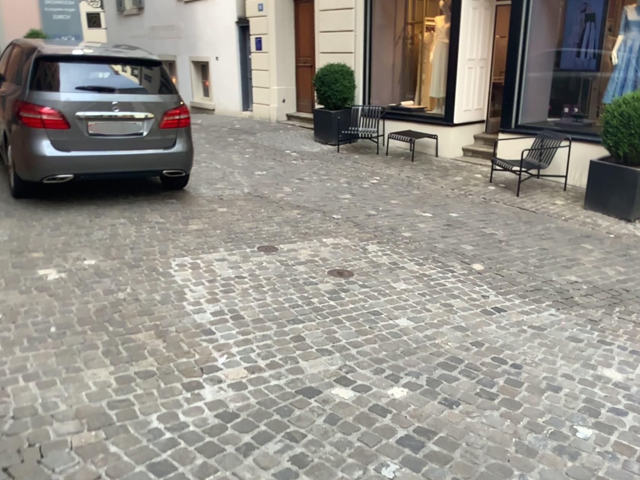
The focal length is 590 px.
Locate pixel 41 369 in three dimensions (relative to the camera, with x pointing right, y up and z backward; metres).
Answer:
(-1.28, -0.60, -2.71)

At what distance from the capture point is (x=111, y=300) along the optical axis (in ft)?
11.9

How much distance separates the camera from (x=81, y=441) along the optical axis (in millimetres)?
2204

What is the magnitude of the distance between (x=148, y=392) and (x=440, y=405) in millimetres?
1322

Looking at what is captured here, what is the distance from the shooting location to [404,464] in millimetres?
2239

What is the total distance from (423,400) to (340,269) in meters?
1.91

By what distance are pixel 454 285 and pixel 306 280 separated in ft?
3.74

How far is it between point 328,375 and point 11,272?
2369mm

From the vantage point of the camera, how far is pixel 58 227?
5001mm

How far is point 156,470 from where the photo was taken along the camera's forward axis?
2.08 metres

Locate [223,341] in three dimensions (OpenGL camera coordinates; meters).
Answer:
(-0.52, -0.55, -3.18)

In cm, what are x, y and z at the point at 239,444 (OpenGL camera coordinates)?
(-31, -79, -228)

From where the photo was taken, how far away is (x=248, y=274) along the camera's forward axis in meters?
4.26

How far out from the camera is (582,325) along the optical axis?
390cm

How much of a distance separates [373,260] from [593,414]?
2348 mm

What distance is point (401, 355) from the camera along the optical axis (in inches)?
125

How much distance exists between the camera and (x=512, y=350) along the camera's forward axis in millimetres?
3393

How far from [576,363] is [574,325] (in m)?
0.68
